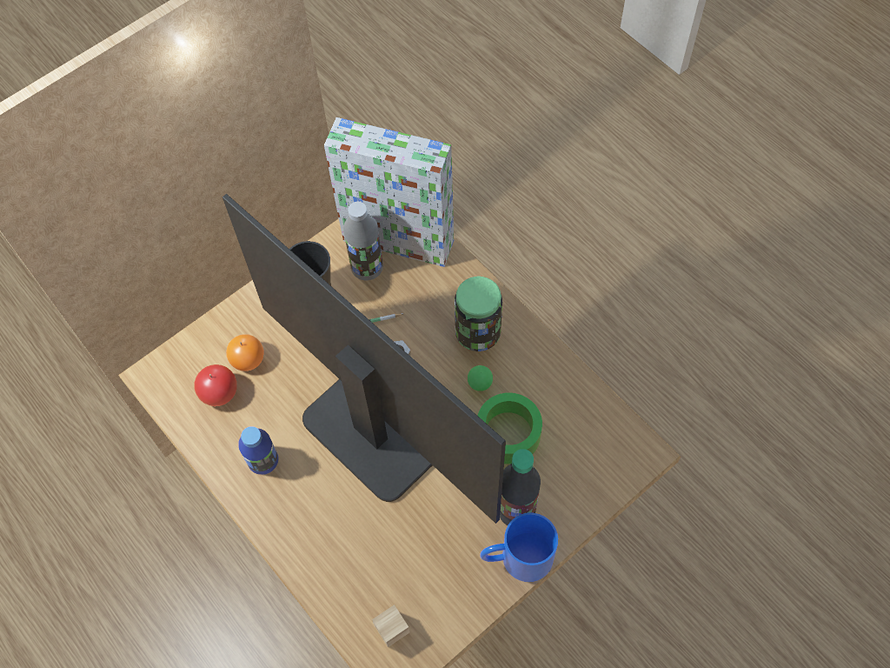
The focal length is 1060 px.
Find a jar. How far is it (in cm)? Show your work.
Position in the image: (478, 313)
Opposite edges: (454, 313), (501, 313)
Size in the image = 501 − 454 = 47 px
True size ≈ 7.6 cm
Distance = focal length × true size ÷ size in the image = 1060 × 7.6 ÷ 47 = 171.4 cm
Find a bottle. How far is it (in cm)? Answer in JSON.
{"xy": [362, 243], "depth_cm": 177.5}
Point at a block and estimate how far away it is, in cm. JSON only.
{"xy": [391, 625], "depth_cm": 157.2}
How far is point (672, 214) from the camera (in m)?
2.952
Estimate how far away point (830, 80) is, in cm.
315.3
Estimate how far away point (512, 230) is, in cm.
293.9
